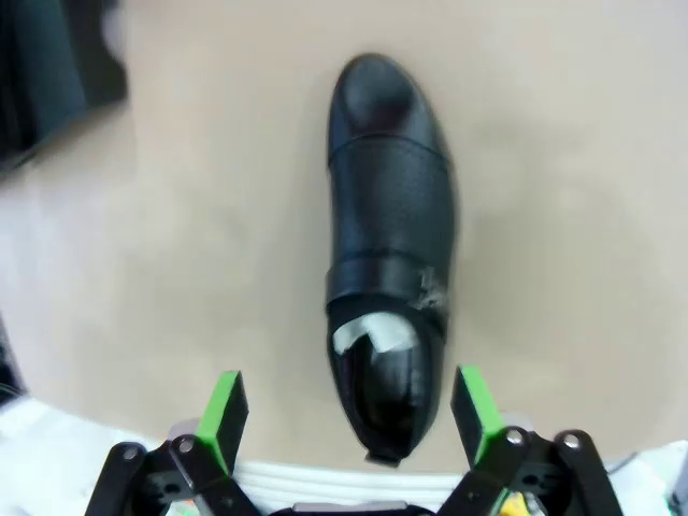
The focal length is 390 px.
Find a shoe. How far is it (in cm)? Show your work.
Pixel: (388, 156)
Endpoints: (332, 259), (451, 260)
Size in pixels = sqrt((451 - 332)^2 + (260 - 259)^2) = 119 px
Physical size ≈ 7.5 cm
Depth = focal length * physical size / size in pixels = 390 * 7.5 / 119 = 24.6 cm
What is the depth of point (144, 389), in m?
0.428
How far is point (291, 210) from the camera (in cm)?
31.5
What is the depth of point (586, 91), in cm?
22.7
